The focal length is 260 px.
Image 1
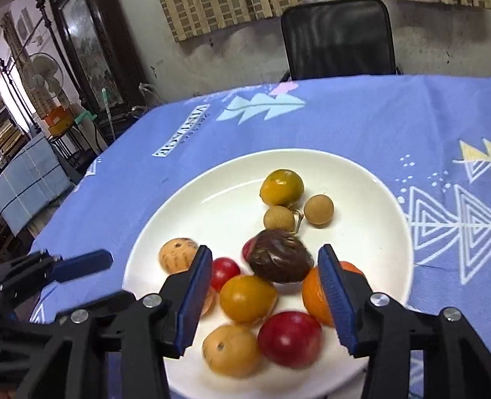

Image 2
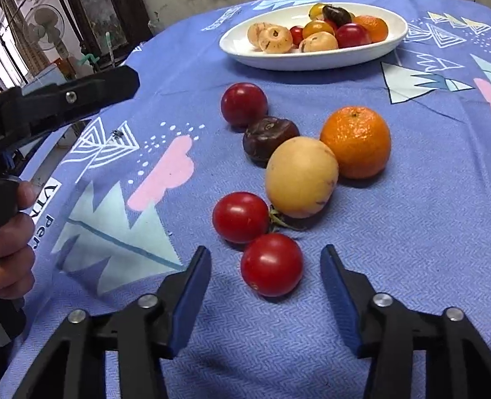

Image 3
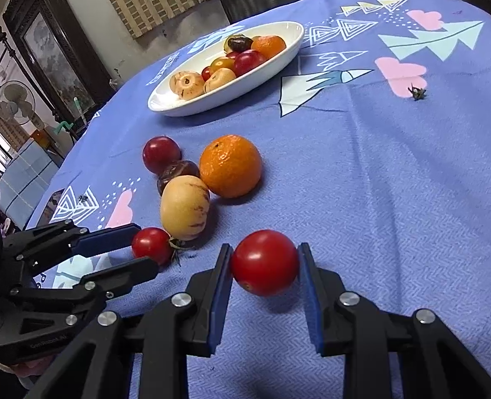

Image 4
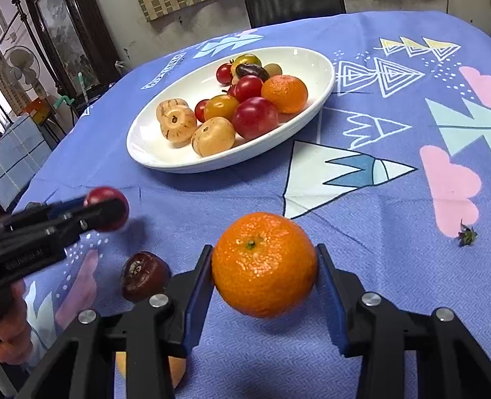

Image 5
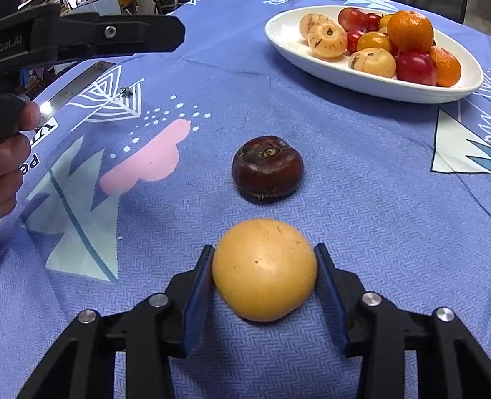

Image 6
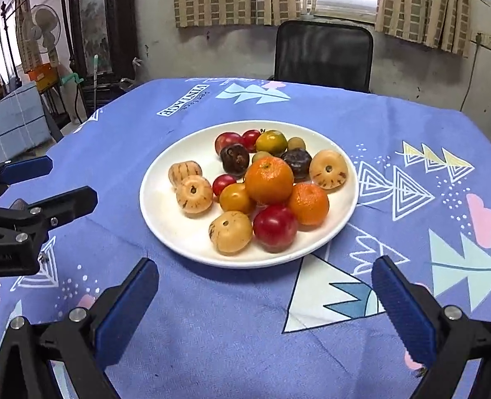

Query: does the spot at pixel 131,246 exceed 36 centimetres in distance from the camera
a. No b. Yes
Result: a.
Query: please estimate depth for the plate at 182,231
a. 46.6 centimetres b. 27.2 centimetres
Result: b.
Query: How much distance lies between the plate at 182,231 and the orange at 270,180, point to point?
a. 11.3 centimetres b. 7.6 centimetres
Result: a.
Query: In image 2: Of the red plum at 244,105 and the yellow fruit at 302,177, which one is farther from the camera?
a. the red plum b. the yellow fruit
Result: a.
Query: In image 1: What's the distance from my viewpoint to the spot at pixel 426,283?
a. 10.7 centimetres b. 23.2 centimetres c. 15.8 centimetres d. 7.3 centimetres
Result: c.
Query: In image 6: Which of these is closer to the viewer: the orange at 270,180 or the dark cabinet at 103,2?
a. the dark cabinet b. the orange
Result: b.
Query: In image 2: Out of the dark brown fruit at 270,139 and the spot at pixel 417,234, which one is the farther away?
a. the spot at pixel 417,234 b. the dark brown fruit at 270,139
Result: b.
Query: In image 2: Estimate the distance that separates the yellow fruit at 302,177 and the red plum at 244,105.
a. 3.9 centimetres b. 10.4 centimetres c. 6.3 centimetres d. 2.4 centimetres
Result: b.
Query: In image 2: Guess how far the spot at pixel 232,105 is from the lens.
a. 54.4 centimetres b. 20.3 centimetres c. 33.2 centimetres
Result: b.
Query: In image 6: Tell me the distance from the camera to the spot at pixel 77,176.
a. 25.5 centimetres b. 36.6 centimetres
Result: b.
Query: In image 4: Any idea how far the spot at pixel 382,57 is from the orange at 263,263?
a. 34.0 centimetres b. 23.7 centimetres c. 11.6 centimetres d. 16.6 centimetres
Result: a.
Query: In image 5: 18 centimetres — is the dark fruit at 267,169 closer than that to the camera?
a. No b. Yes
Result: b.
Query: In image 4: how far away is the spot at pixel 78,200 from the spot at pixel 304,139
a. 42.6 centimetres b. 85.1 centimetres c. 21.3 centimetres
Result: c.
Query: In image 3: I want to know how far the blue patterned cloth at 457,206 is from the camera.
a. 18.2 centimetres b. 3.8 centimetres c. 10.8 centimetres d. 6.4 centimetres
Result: c.
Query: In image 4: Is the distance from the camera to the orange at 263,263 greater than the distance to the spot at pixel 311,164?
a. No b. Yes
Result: a.
